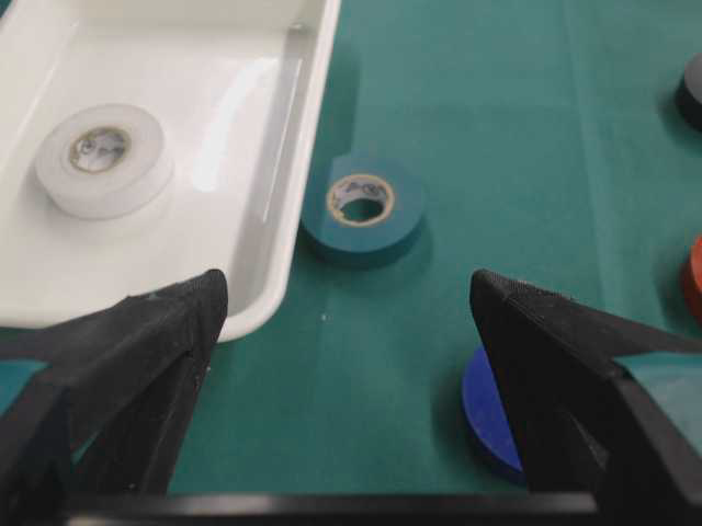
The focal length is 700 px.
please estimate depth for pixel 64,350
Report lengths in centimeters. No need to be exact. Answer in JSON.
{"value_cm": 10}
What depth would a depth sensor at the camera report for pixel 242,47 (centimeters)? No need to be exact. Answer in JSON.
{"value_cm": 49}
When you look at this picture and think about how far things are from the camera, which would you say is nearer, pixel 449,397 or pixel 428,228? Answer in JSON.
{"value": "pixel 449,397"}
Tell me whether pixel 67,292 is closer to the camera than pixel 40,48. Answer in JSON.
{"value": true}
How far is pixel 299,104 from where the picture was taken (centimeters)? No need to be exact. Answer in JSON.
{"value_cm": 42}
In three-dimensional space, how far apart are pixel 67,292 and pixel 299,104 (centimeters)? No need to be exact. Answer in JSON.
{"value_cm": 17}
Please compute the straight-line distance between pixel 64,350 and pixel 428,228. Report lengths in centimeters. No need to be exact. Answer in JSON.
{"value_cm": 30}
